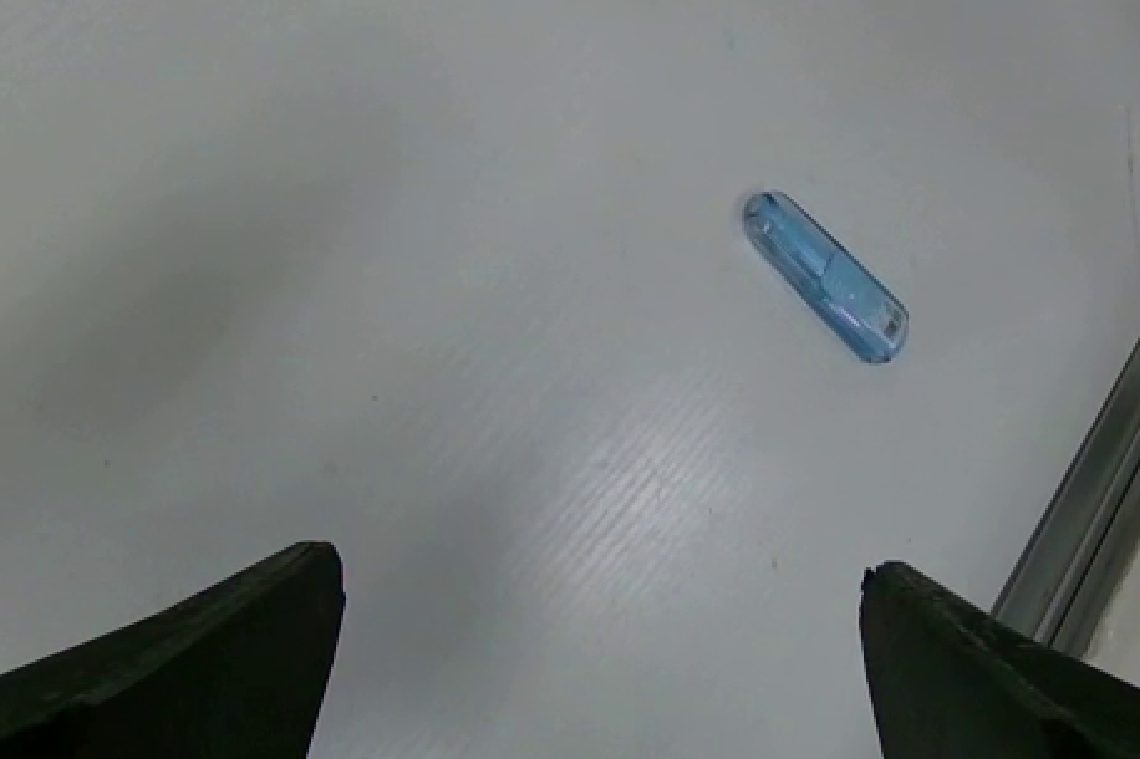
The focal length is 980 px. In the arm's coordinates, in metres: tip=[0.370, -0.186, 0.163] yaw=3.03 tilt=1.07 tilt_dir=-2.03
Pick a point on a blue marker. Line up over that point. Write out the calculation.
Blue marker: pixel (820, 270)
Spot straight below the gripper: (329, 562)
Error right in the image ~ 0.174 m
Error up in the image ~ 0.111 m
Image right, in the arm's axes = (cos(yaw), sin(yaw)) = (cos(3.03), sin(3.03)) = (-0.994, 0.111)
Image up, in the arm's axes = (-sin(yaw), cos(yaw)) = (-0.111, -0.994)
Move = error right * image right + error up * image up = 0.174 * (-0.994, 0.111) + 0.111 * (-0.111, -0.994) = (-0.185, -0.091) m
New position = tip + move = (0.370, -0.186) + (-0.185, -0.091) = (0.185, -0.277) m
Length of the move = sqrt((-0.185)**2 + (-0.091)**2) = 0.206 m
Lined up before the move (within 0.02 m)? 0.206 >= 0.02, so no
